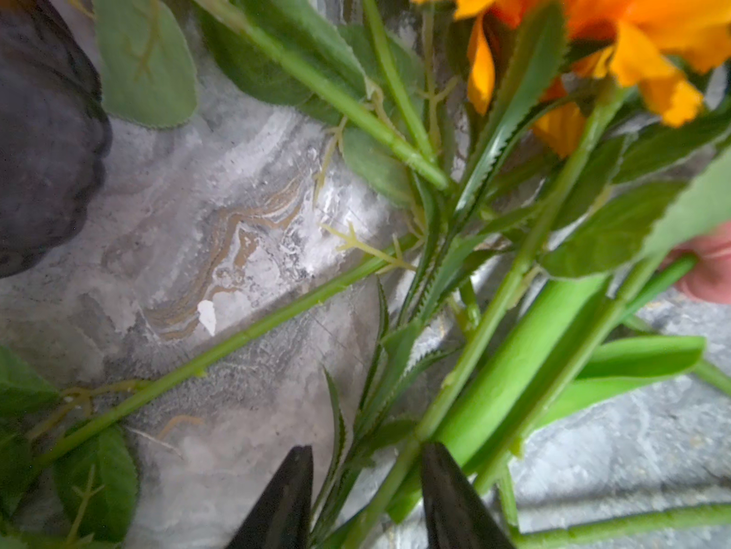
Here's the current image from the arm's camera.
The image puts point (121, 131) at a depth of 4.5 in.
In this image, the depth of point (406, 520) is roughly 4.5 in.
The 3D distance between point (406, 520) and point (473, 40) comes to 5.9 in.
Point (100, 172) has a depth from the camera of 4.3 in.
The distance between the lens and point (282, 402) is 4.5 in.
